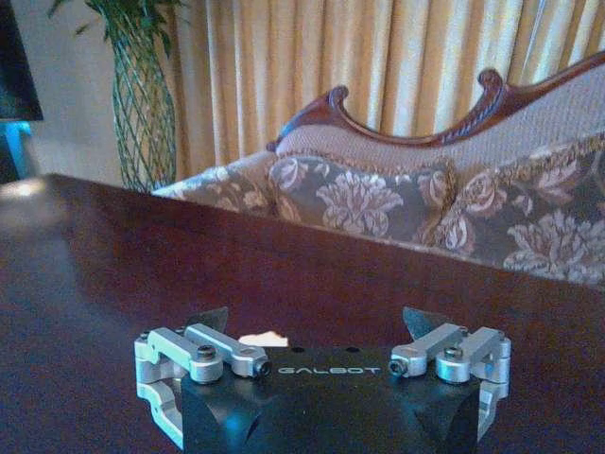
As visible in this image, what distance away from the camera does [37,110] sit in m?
1.94

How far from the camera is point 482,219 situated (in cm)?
115.8

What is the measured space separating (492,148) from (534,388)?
1.28m

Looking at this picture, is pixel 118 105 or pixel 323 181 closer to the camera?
pixel 323 181

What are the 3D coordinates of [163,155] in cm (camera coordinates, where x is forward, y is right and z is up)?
(209.0, -77.0, 41.6)

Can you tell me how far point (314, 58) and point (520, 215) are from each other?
1429 millimetres

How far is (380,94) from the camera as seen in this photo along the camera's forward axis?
1.95m

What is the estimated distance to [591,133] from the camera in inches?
41.46

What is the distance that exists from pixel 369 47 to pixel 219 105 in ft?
3.32

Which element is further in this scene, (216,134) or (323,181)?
(216,134)

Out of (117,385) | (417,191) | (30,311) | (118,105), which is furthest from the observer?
(118,105)

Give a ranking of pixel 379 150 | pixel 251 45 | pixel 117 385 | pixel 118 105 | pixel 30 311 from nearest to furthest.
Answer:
pixel 117 385 < pixel 30 311 < pixel 379 150 < pixel 118 105 < pixel 251 45

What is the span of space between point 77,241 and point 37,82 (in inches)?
91.56

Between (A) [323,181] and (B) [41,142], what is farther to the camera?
(B) [41,142]

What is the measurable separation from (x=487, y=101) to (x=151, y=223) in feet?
4.32

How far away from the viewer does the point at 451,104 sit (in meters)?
1.84

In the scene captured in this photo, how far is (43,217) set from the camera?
46.3 cm

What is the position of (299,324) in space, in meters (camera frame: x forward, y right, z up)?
(0.280, 0.000, -0.072)

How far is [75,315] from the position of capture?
290 millimetres

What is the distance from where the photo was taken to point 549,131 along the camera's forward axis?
3.962 feet

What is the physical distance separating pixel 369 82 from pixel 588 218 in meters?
1.27

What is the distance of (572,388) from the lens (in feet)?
0.74

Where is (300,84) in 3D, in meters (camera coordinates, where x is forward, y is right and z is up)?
(2.148, 0.007, 0.840)
